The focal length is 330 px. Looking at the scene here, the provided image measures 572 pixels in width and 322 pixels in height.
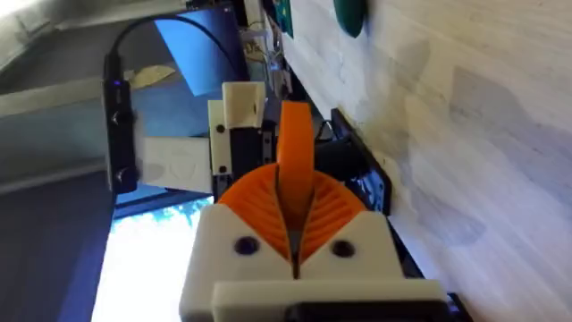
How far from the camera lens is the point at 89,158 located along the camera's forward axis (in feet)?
11.889

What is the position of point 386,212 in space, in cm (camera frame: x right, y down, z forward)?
(12.8, 7.5, 43.3)

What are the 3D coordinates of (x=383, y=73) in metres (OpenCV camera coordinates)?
(0.102, -0.089, 0.355)

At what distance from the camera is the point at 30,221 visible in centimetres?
315.0

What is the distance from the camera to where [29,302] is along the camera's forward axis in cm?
253.4

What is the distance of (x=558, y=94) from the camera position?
169 millimetres

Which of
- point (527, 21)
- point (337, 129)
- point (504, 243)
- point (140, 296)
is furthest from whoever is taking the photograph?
point (140, 296)

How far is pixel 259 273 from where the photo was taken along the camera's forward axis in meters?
0.106

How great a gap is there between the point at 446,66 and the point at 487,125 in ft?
0.188

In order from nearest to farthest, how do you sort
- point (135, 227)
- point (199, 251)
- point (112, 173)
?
point (199, 251) → point (112, 173) → point (135, 227)

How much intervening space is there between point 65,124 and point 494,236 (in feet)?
12.664

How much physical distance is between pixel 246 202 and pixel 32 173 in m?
4.446

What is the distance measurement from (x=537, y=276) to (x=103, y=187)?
12.968 ft

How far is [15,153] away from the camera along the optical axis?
3.354 meters

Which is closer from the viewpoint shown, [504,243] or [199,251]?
[199,251]

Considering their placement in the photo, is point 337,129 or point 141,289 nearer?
point 337,129

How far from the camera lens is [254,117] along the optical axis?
0.310m

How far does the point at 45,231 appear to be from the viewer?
10.052ft

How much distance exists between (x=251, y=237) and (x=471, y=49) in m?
0.198

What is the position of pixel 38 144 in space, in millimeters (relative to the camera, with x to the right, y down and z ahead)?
(-2571, -120, 3342)

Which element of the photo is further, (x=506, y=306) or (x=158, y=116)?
(x=158, y=116)

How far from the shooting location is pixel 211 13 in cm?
142.0

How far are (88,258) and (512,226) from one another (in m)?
3.356
